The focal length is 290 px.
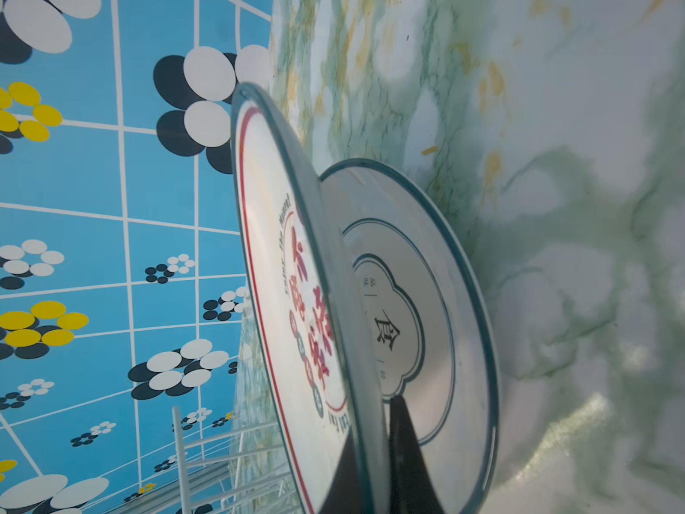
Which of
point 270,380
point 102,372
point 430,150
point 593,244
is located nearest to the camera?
point 593,244

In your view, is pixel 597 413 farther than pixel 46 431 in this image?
No

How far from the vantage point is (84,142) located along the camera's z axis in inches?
14.32

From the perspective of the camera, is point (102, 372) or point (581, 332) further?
point (102, 372)

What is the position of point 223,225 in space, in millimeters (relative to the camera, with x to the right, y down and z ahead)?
(-191, -50, 493)

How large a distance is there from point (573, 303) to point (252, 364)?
1.678ft

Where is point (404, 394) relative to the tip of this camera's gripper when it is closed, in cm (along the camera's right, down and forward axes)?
(2.7, 2.7, 7.1)

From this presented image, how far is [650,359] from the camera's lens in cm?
7.6

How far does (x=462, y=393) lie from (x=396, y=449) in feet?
0.25

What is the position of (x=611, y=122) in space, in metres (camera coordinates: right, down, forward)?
(0.084, -0.039, 0.079)

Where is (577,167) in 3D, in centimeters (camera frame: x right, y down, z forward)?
(8.0, -2.9, 8.8)

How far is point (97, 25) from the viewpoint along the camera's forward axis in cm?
31.2

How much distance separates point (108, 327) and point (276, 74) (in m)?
0.47

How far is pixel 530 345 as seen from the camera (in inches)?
4.22

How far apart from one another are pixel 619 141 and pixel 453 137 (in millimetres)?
64

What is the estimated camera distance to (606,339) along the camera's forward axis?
0.280 ft

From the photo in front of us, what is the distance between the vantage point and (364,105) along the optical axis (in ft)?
0.61

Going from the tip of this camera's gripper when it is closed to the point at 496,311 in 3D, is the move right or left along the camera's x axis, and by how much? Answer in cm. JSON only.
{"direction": "right", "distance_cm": 5.7}

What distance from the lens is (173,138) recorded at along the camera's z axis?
1.294ft

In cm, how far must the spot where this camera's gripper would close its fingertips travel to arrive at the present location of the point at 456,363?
5.5

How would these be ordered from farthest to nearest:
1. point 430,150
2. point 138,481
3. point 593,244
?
1. point 138,481
2. point 430,150
3. point 593,244

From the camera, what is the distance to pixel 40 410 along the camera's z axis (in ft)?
1.82

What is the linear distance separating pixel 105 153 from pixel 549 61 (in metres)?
0.46

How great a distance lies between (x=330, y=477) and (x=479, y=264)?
12.9cm

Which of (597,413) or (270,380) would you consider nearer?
(597,413)

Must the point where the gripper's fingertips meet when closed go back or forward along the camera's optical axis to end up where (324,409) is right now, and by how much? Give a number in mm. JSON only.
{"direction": "forward", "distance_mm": 61}

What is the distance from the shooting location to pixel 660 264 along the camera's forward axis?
72mm
